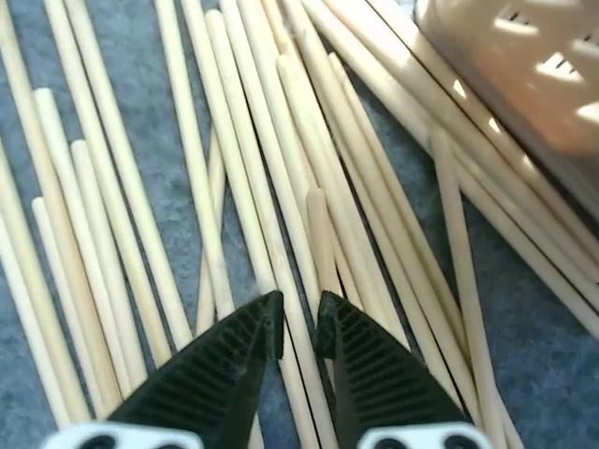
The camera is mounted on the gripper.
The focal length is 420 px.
Point (265, 413) sits 14.2 cm from the camera.
The actual distance between point (479, 72) and point (130, 281) is close to 12.6 cm.
The scene depth at point (50, 167) is 13.3 cm.
